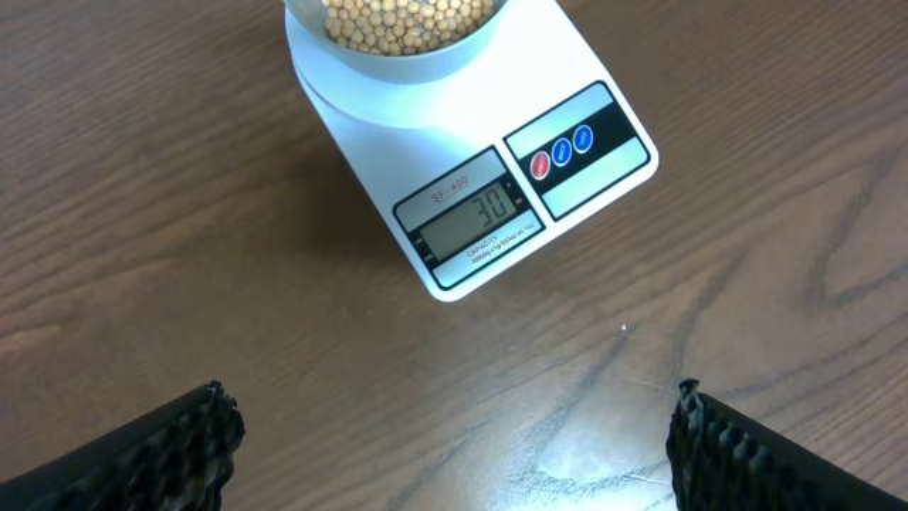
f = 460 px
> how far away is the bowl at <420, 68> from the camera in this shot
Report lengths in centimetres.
21.6 cm.
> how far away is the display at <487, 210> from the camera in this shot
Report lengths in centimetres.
25.5 cm.
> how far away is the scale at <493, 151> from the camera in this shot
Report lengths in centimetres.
25.6 cm.
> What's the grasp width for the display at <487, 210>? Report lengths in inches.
That'd be about 0.8 in.
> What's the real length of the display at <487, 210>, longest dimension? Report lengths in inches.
It comes to about 2.0 in.
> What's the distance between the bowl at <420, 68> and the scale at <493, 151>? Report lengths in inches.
About 2.5 in apart.
